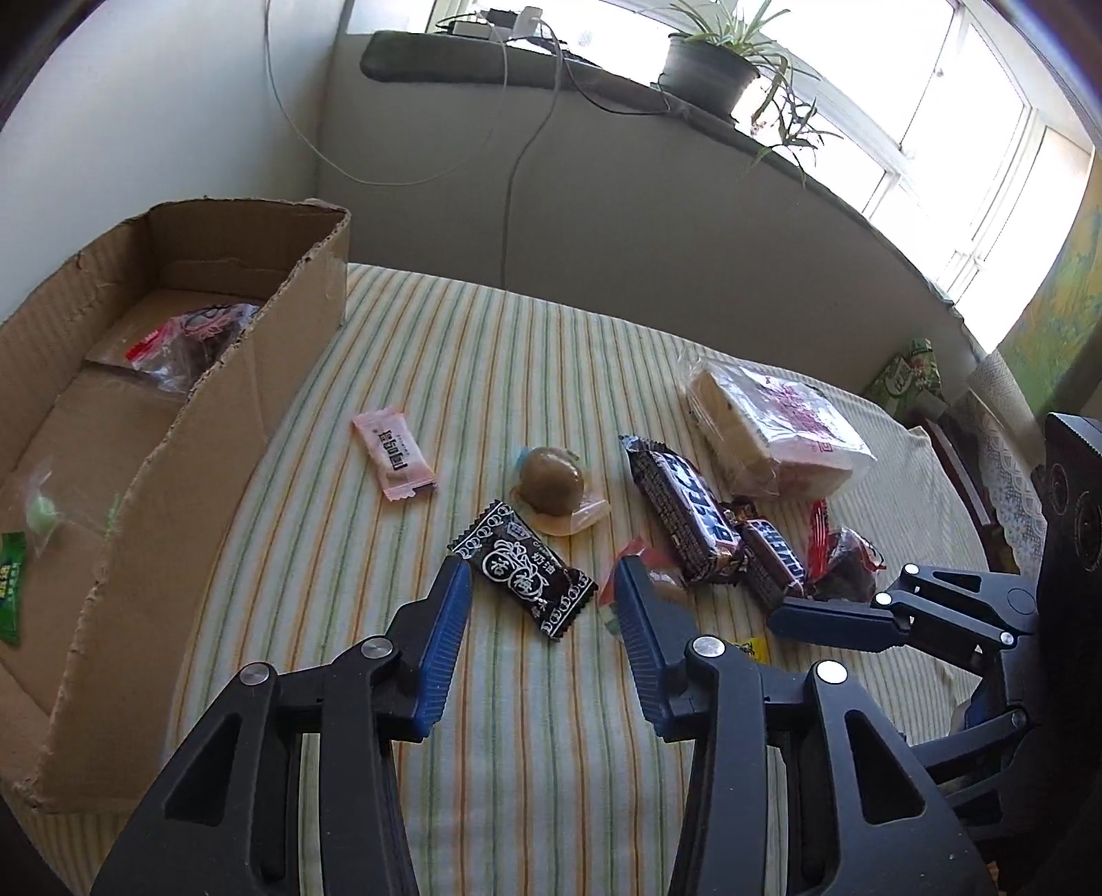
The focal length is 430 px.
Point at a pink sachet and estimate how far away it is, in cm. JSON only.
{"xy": [394, 456], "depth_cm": 15.9}
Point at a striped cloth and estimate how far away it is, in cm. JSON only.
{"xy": [538, 744], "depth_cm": 11.1}
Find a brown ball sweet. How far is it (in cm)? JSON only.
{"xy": [551, 482], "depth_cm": 16.5}
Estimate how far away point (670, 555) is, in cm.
17.1
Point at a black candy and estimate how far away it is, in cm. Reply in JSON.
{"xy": [523, 566], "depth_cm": 14.2}
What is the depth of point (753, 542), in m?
0.173
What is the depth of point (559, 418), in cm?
20.6
